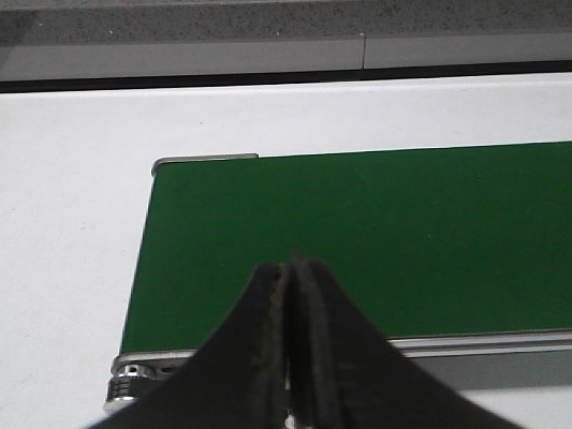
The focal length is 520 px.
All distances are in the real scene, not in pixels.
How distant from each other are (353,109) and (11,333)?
35.9 centimetres

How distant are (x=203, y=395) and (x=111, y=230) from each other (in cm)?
39.9

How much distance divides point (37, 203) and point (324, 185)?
26.2cm

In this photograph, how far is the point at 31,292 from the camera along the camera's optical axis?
40.6 cm

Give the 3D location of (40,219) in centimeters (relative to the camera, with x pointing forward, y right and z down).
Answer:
(45.3, -20.9, 0.4)

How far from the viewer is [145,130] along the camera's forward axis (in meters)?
0.525

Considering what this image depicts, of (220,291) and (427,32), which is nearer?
(220,291)

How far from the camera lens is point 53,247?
433 mm

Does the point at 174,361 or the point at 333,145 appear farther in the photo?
the point at 333,145

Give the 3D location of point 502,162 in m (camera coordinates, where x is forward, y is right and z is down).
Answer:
(0.383, 0.158, -0.038)

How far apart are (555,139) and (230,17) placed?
332 mm

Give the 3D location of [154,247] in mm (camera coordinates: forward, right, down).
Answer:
(346, -86, 21)

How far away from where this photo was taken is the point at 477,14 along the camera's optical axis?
50.4 cm

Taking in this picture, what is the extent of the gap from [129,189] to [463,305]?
0.988ft

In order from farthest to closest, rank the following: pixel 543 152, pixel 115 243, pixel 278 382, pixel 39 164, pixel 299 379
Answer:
pixel 39 164
pixel 115 243
pixel 543 152
pixel 299 379
pixel 278 382

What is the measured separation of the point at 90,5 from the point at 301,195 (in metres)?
0.305

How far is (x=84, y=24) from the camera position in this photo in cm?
51.4

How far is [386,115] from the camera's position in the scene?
0.526m

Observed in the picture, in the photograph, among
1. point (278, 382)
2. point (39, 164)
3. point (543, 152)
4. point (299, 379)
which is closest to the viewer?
point (278, 382)

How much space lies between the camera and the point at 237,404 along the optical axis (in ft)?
0.213

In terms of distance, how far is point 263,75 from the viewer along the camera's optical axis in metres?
0.571

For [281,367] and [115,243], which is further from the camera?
[115,243]

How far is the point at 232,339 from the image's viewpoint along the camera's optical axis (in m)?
0.083
